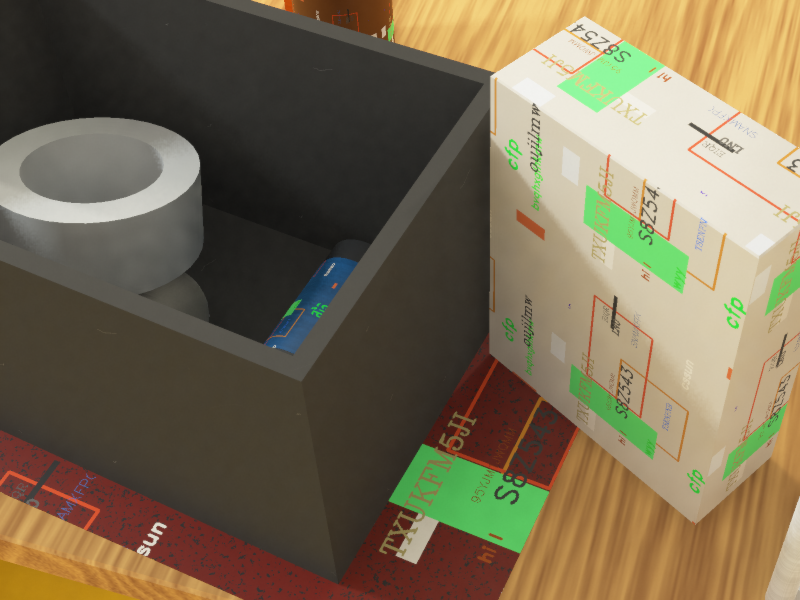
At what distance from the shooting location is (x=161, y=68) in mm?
740

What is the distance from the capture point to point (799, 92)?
2.831 feet

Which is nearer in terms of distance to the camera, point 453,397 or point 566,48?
point 566,48

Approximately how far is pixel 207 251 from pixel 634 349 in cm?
29.4

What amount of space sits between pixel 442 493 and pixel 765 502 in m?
0.165

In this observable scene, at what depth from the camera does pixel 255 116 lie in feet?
2.397

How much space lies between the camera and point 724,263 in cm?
52.4

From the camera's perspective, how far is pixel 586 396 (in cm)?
67.6

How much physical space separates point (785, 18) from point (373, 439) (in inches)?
18.86

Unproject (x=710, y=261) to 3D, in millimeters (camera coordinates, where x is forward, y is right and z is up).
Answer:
(531, 126, 16)

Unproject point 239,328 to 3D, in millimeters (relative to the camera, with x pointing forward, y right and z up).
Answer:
(754, -92, -16)

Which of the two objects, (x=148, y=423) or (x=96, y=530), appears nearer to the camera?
(x=148, y=423)

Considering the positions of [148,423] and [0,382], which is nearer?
[148,423]

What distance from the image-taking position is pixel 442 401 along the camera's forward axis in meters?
0.709

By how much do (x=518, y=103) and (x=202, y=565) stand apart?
280 mm

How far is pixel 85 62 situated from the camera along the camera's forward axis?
0.771 metres

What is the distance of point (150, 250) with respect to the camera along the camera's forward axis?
684 mm
